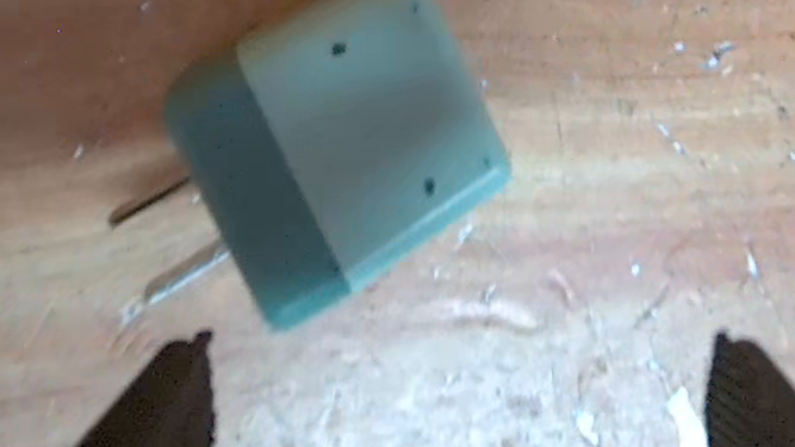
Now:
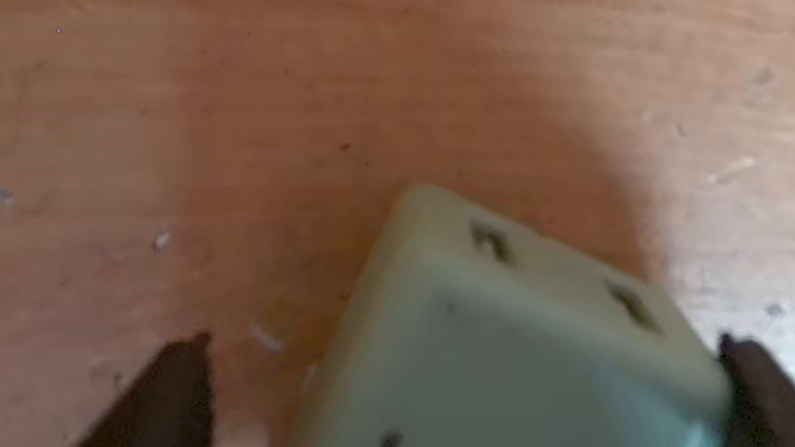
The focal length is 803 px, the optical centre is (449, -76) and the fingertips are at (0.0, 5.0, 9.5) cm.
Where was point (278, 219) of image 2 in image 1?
out of view
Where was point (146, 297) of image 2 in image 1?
[130, 47]
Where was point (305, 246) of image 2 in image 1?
[248, 16]
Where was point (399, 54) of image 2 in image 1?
out of view
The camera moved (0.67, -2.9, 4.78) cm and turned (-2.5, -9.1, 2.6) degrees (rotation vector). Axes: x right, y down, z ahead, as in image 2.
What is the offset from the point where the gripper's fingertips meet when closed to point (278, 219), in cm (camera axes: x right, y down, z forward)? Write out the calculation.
Same point in image 1: out of view, so can't triangulate
Estimated depth: about 10.5 cm
Right of the camera: about -2.2 cm
Down from the camera: about 3.6 cm
From the fingertips = (right, down, depth) - fingertips = (-2.2, 3.6, 10.5) - (0.0, 5.0, 9.5) = (-2.2, -1.4, 1.0) cm
If I closed now, would that point be between the fingertips? no
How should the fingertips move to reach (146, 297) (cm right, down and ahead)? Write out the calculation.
Same point in image 1: (130, 47)
Lens distortion: small
Without the rotation = (130, 47) rotated by (2.5, 9.1, -2.6) degrees = (276, 17)
Shift in y = 17 - 297 = -280 px
Pixels from centre = 17 - (-76) = 93 px
Depth = (focal length * move down - pixels from centre * move ahead) / shift = (803 * (-2.9) - 93 * 4.78) / (-280) = (-2328.7 - 444.54) / (-280) = -2773.24 / (-280) = 9.9 cm
Right of the camera: about -3.8 cm
Down from the camera: about 4.3 cm
From the fingertips = (right, down, depth) - fingertips = (-3.8, 4.3, 9.9) - (0.0, 5.0, 9.5) = (-3.8, -0.7, 0.4) cm
If I closed now, would that point be between the fingertips? maybe
